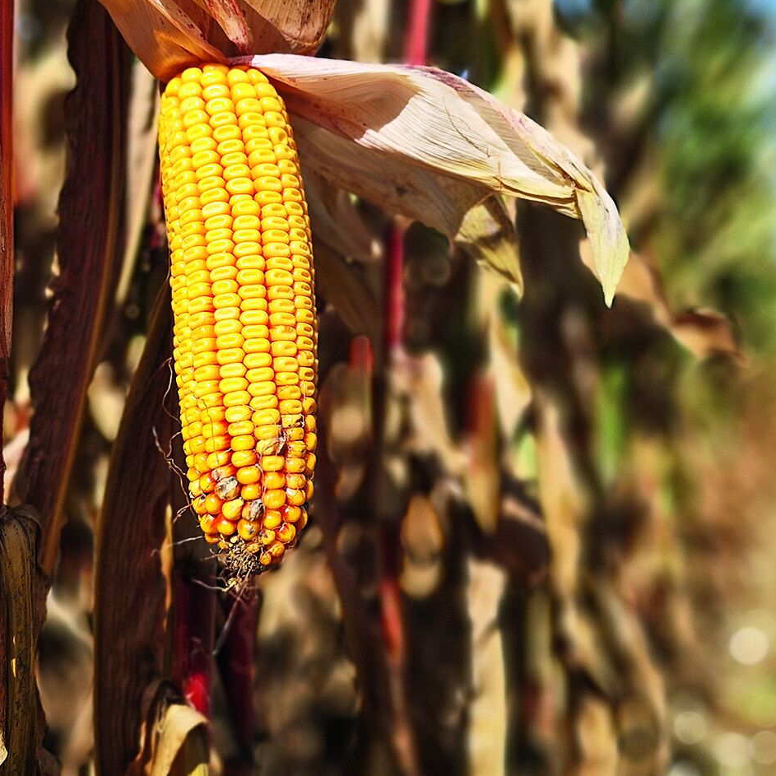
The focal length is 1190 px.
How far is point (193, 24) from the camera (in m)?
0.44
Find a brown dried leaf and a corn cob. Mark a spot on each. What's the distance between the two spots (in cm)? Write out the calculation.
Brown dried leaf: at (80, 263), depth ≈ 51.3 cm
Corn cob: at (241, 309), depth ≈ 41.4 cm
Gap across the image ≈ 8.3 cm
Depth gap = 51.3 - 41.4 = 9.9 cm
Total distance = sqrt(gap across the image^2 + depth gap^2) = sqrt(8.3^2 + 9.9^2) = 12.9 cm
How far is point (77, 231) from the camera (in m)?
0.51
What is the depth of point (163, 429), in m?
0.50
